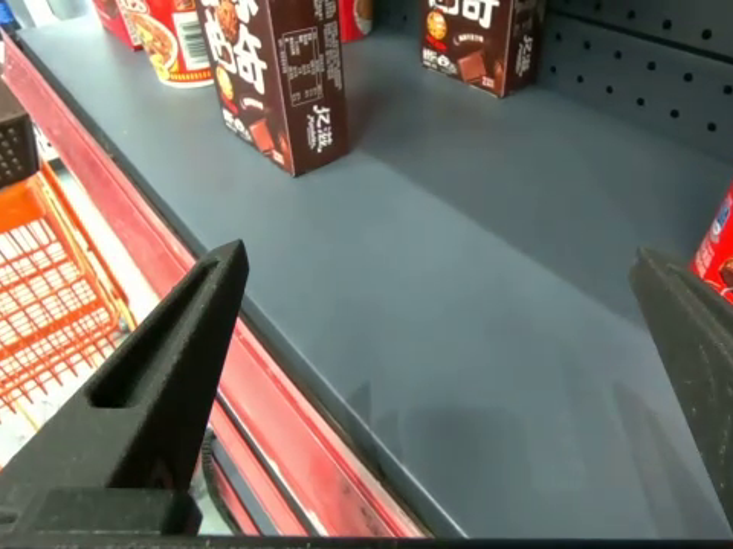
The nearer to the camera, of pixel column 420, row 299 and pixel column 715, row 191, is pixel column 420, row 299.
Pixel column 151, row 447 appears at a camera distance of 80 millimeters.
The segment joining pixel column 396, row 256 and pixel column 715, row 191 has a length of 204 millimeters.
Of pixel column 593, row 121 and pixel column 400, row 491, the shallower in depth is pixel column 400, row 491.
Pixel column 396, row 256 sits 280 millimeters from the camera.
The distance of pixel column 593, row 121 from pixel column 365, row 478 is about 311 millimeters.
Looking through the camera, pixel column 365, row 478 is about 197 millimeters away.
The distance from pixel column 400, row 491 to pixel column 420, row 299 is 96 millimeters.
